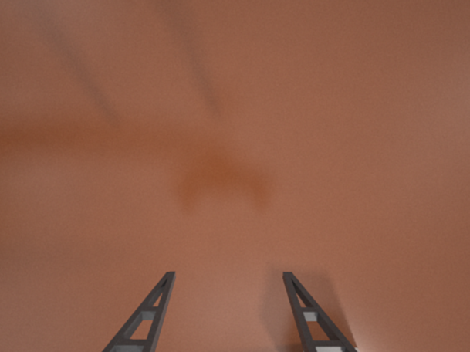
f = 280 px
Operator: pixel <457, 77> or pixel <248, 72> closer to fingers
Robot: Pixel <248, 72>.
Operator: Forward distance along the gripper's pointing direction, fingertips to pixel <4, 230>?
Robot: Approx. 4.3 cm.
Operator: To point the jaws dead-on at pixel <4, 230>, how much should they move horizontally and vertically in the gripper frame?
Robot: 15.5 cm to the left; 0.3 cm up.
